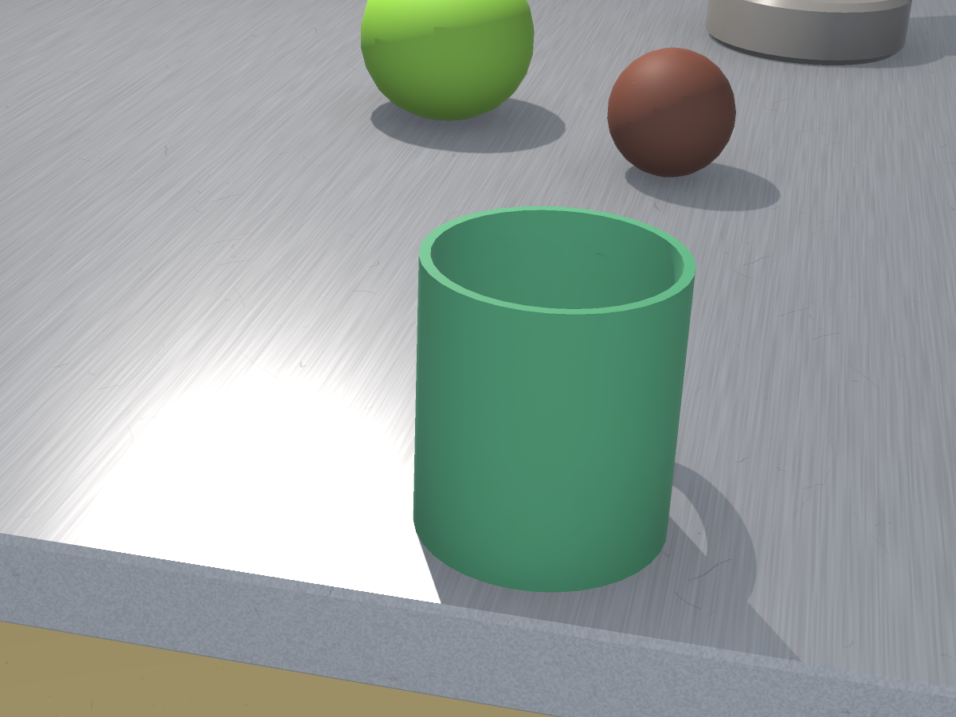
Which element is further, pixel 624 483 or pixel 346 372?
pixel 346 372

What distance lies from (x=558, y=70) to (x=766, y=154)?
15.8 centimetres

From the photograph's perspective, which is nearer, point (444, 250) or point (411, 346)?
point (444, 250)

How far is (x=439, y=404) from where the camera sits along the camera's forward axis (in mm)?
398

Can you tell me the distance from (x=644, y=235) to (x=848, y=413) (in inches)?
4.72

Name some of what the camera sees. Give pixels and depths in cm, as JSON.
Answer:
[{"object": "ball", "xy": [671, 112], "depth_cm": 66.1}]

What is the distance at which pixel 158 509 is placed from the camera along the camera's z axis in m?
0.434

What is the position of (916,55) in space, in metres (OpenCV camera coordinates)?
(0.255, -0.176, 0.901)

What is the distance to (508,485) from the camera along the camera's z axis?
393 mm

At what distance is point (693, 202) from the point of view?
2.195 feet

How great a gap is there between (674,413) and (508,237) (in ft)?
0.230

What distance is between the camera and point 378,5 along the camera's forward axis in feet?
2.380

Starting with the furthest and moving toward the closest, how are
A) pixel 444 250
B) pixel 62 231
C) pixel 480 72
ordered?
pixel 480 72
pixel 62 231
pixel 444 250

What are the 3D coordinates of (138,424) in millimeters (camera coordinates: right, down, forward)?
(-105, 20, 477)

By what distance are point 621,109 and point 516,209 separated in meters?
0.256

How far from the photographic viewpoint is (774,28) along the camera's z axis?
86.8 centimetres

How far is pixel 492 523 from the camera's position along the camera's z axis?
0.400 m

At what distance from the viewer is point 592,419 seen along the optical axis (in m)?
0.384
